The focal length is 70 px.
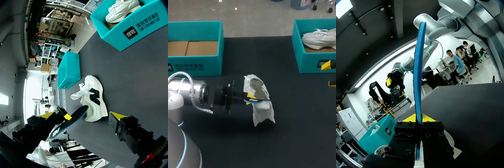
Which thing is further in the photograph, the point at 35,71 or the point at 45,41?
the point at 35,71

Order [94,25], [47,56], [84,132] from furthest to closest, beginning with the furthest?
[47,56], [94,25], [84,132]

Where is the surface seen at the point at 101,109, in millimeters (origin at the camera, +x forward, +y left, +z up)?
(362, -91, -133)

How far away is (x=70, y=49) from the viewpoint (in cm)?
349.9

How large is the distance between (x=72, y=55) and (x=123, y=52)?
1.679 feet

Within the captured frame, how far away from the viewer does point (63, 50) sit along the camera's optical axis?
3.309 meters

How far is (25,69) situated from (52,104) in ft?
12.957

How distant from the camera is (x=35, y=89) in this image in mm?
4026

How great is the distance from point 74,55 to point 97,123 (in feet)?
2.101

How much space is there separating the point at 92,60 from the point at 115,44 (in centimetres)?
26.4

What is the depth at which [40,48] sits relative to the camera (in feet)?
9.208

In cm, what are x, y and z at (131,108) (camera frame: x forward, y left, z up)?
(25.3, -20.5, -10.3)

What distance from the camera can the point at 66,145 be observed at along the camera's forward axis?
10.107 ft

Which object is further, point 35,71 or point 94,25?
point 35,71

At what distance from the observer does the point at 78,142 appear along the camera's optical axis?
0.610 meters

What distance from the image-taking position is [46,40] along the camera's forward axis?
8.259ft

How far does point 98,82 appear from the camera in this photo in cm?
43.3

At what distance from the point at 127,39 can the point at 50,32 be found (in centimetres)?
382.1

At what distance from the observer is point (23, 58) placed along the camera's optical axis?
3.109m

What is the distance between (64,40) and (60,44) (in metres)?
0.279

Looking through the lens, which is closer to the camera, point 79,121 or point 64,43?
point 79,121

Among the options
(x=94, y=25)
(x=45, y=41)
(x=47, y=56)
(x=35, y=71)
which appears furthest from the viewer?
(x=35, y=71)

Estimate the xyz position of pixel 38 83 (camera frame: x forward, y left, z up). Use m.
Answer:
(4.206, 3.023, 0.079)
